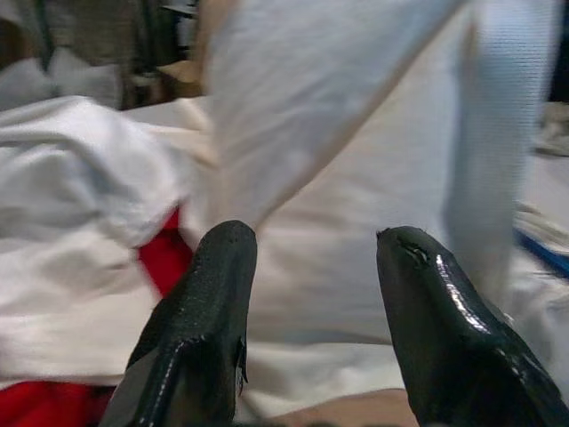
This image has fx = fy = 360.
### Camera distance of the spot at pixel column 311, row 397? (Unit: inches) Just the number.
8.2

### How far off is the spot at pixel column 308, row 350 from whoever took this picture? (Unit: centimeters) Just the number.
21.7

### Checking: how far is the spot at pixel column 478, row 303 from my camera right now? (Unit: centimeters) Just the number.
6.6

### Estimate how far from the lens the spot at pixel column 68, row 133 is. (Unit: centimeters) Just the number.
23.1

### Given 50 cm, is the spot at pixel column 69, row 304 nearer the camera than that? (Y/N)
Y

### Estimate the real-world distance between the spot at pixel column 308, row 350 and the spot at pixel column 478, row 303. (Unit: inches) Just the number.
6.5

